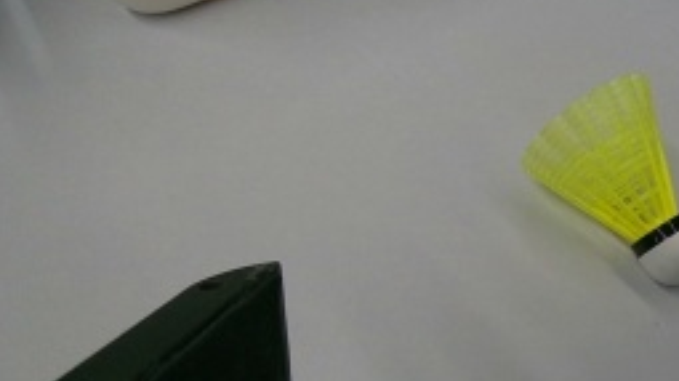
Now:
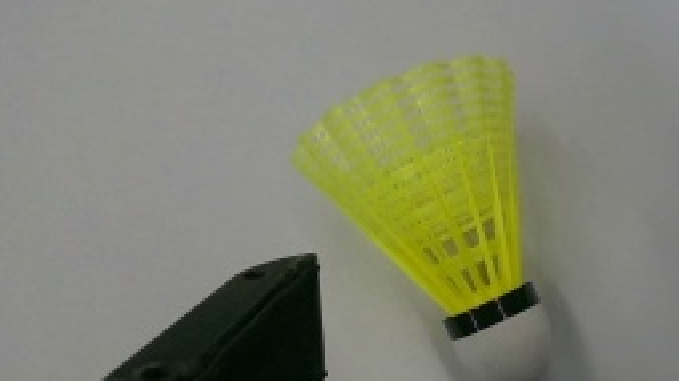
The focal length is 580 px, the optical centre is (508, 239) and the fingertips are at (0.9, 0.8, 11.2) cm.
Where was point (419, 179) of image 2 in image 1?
[603, 158]
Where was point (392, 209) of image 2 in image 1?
[589, 179]
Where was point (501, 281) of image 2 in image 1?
[664, 213]
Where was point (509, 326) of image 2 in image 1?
[674, 240]
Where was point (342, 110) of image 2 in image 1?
[551, 125]
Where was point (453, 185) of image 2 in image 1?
[629, 154]
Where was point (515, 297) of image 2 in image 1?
[674, 220]
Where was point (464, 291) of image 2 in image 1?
[641, 224]
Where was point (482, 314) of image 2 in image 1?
[657, 233]
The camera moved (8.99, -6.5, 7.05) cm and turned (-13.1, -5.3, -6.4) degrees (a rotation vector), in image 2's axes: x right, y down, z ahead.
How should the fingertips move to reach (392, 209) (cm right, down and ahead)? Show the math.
Same point in image 1: (589, 179)
Lens distortion: small
With the camera's turn undone = (589, 179) rotated by (13.1, 5.3, 6.4) degrees = (665, 50)
Disparity in x = 665 - 392 = 273 px
Pixels from centre = 665 - 508 = 157 px
Depth = (focal length * move right - pixels from centre * move ahead) / disparity = (580 * 8.99 - 157 * 7.05) / 273 = (5214.2 - 1106.85) / 273 = 4107.35 / 273 = 15.0 cm
Right of the camera = (x - centre x) * depth / focal length = (392 - 508) * 15.0 / 580 = -3.0 cm
Down from the camera = (y - centre y) * depth / focal length = (209 - 239) * 15.0 / 580 = -0.8 cm
Offset = (right, down, depth) - fingertips = (-3.0, -0.8, 15.0) - (0.9, 0.8, 11.2) = (-3.9, -1.6, 3.8) cm
Would closing now pinch that exact spot? no
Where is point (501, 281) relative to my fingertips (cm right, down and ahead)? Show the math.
Same point in image 1: (664, 213)
Lens distortion: small
With the camera's turn undone = (664, 213) rotated by (13.1, 5.3, 6.4) degrees = (740, 96)
Disparity in x = 740 - 501 = 239 px
Pixels from centre = 740 - 508 = 232 px
Depth = (focal length * move right - pixels from centre * move ahead) / disparity = (580 * 8.99 - 232 * 7.05) / 239 = (5214.2 - 1635.6) / 239 = 3578.6 / 239 = 15.0 cm
Right of the camera = (x - centre x) * depth / focal length = (501 - 508) * 15.0 / 580 = -0.2 cm
Down from the camera = (y - centre y) * depth / focal length = (281 - 239) * 15.0 / 580 = 1.1 cm
Offset = (right, down, depth) - fingertips = (-0.2, 1.1, 15.0) - (0.9, 0.8, 11.2) = (-1.1, 0.3, 3.8) cm
Would closing now pinch that exact spot? no
